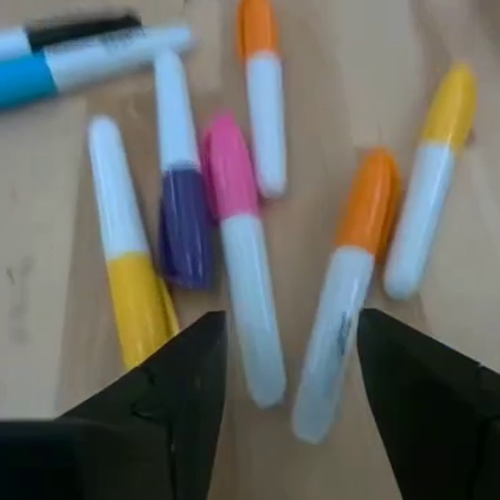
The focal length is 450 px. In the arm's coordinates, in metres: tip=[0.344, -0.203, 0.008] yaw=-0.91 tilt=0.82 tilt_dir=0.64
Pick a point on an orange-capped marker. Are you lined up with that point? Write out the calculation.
Orange-capped marker: at (343, 300)
Where the gripper would land if lowered vertically: (291, 348)
Offset right in the image: about 0.013 m
Offset up in the image: about 0.010 m
Image right, in the arm's axes = (cos(yaw), sin(yaw)) = (cos(-0.91), sin(-0.91)) = (0.614, -0.790)
Image up, in the arm's axes = (-sin(yaw), cos(yaw)) = (0.790, 0.614)
Move = offset right * image right + offset up * image up = 0.013 * (0.614, -0.790) + 0.010 * (0.790, 0.614) = (0.016, -0.004) m
Goal = tip + move = (0.344, -0.203) + (0.016, -0.004) = (0.360, -0.207) m
Distance to move = sqrt(0.016^2 + (-0.004)^2) = 0.016 m
Lined up (within 0.02 m)? 0.016 < 0.02, so yes
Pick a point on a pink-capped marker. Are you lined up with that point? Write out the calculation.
Pink-capped marker: at (240, 264)
Where the gripper would land if lowered vertically: (291, 348)
Offset right in the image: about -0.014 m
Offset up in the image: about 0.021 m
Image right, in the arm's axes = (cos(yaw), sin(yaw)) = (cos(-0.91), sin(-0.91)) = (0.614, -0.790)
Image up, in the arm's axes = (-sin(yaw), cos(yaw)) = (0.790, 0.614)
Move = offset right * image right + offset up * image up = -0.014 * (0.614, -0.790) + 0.021 * (0.790, 0.614) = (0.008, 0.024) m
Goal = tip + move = (0.344, -0.203) + (0.008, 0.024) = (0.352, -0.179) m
Distance to move = sqrt(0.008^2 + 0.024^2) = 0.025 m
Lined up (within 0.02 m)? 0.025 >= 0.02, so no
